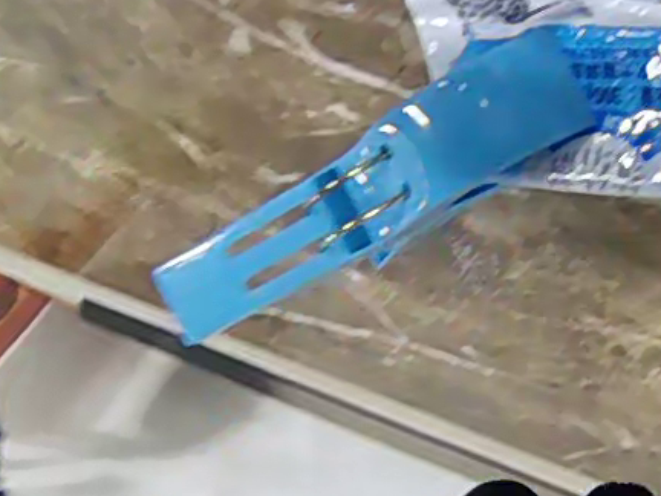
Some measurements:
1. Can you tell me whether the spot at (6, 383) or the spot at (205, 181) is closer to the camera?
The spot at (205, 181).
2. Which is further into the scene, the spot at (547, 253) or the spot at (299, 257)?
The spot at (547, 253).
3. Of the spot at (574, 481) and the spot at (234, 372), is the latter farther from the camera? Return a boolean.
True
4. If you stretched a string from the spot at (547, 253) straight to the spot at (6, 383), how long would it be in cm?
~56.7cm.
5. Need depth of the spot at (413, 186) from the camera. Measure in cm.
~23.1cm.
